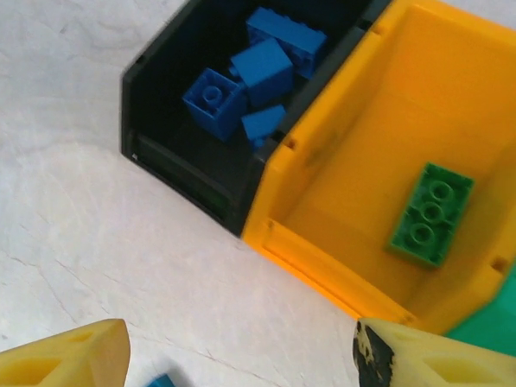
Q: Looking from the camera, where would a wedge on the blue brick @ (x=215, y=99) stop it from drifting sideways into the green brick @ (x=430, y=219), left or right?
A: right
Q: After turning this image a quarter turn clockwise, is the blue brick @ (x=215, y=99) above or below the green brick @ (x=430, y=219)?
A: above
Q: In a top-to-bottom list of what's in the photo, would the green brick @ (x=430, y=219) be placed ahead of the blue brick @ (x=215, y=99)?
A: no
